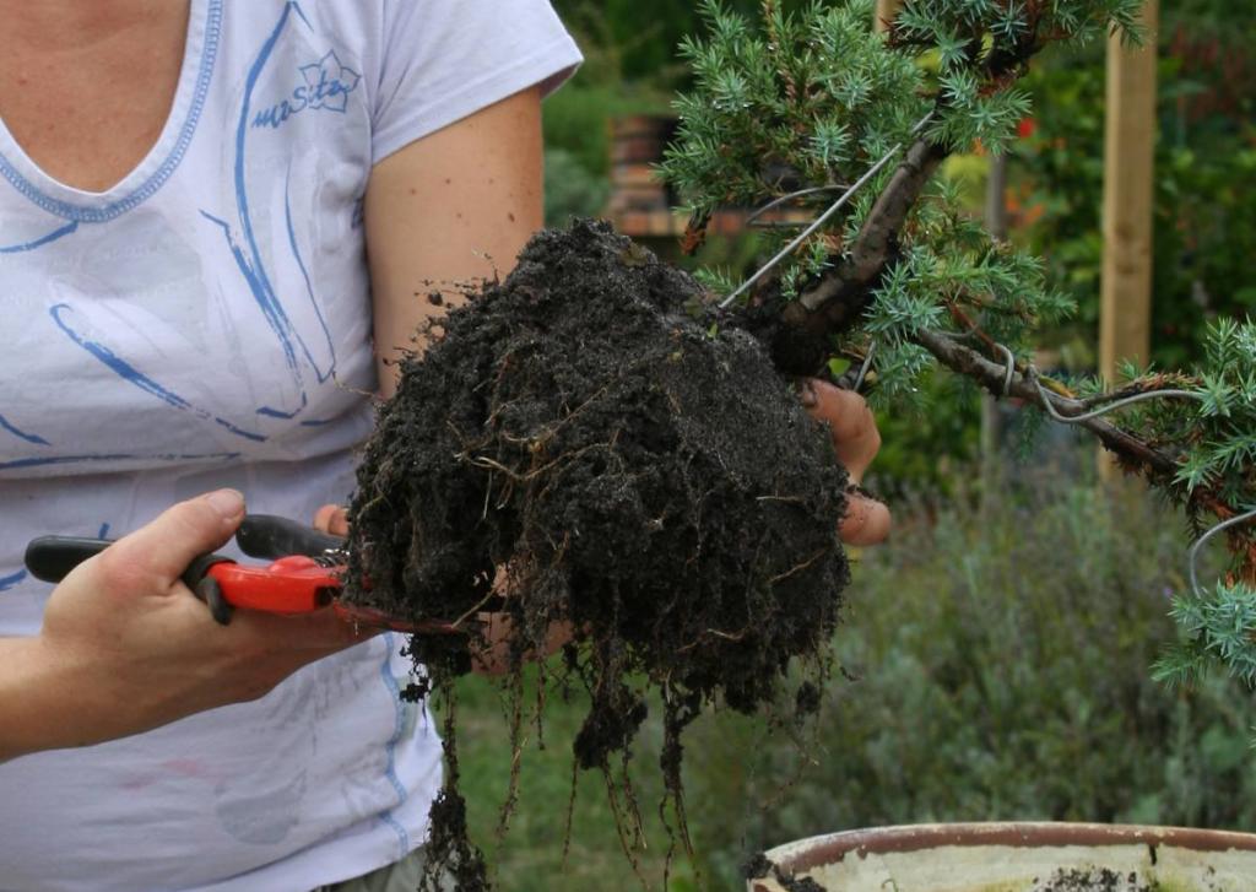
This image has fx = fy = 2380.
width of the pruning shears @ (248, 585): 5.0 centimetres
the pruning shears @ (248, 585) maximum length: 19.2 centimetres
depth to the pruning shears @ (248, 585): 103.4 centimetres
